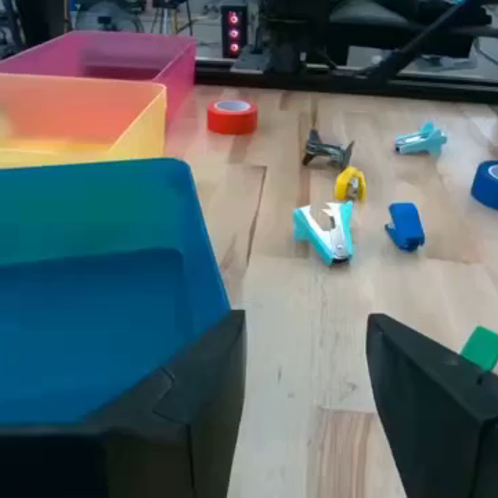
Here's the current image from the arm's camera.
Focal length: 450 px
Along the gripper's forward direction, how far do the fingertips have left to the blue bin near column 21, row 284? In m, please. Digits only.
0.194
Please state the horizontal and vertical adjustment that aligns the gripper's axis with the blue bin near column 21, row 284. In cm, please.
18.5 left; 7.3 down
